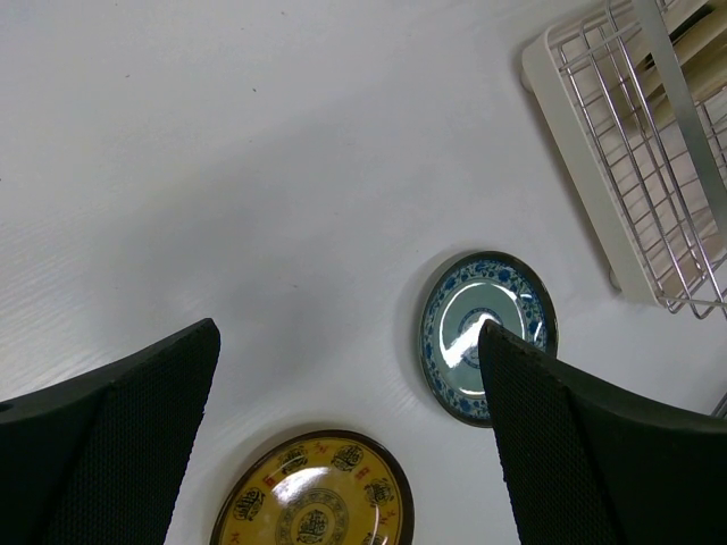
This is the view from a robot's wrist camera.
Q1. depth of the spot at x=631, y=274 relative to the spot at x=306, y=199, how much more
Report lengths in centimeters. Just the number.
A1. 10.0

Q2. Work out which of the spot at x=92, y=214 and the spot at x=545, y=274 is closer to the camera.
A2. spot at x=92, y=214

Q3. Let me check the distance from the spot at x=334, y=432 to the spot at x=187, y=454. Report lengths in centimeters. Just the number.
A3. 20.6

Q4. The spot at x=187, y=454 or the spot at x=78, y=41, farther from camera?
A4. spot at x=78, y=41

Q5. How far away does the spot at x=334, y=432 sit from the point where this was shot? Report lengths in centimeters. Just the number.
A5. 31.9

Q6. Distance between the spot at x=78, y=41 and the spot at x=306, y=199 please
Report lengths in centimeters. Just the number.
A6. 17.2

